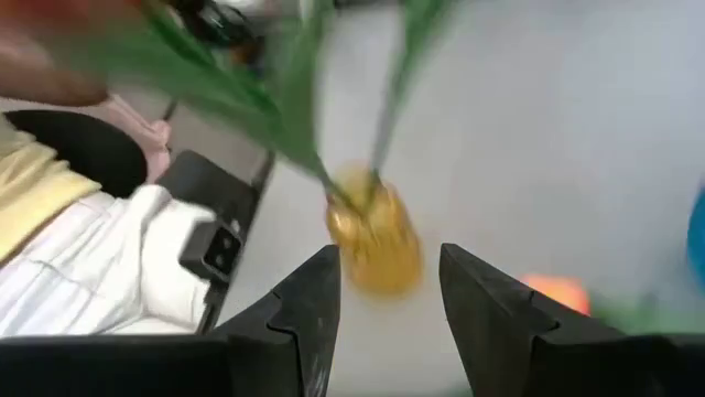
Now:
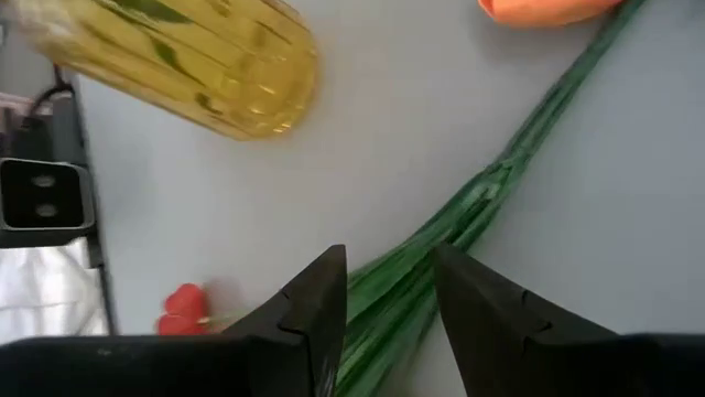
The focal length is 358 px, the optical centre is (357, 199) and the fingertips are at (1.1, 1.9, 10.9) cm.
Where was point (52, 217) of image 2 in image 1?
[220, 265]
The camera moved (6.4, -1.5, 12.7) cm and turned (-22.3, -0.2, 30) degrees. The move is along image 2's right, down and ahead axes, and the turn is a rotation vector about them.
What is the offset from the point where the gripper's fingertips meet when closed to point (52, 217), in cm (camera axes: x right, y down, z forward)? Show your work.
Same point in image 1: (220, 265)
Lens distortion: small
Without the rotation = (220, 265) rotated by (22.3, 0.2, -30) degrees = (240, 188)
Disparity in x = 240 - 52 = 188 px
Pixels from centre = 240 - 357 = -117 px
Depth = (focal length * move right - pixels from centre * move ahead) / disparity = (358 * 6.4 - (-117) * 12.7) / 188 = (2291.2 - (-1485.9)) / 188 = 3777.1 / 188 = 20.1 cm
Right of the camera: about -17.4 cm
Down from the camera: about 1.0 cm
Offset = (right, down, depth) - fingertips = (-17.4, 1.0, 20.1) - (1.1, 1.9, 10.9) = (-18.5, -0.9, 9.2) cm
Is that point where the fingertips would close? no
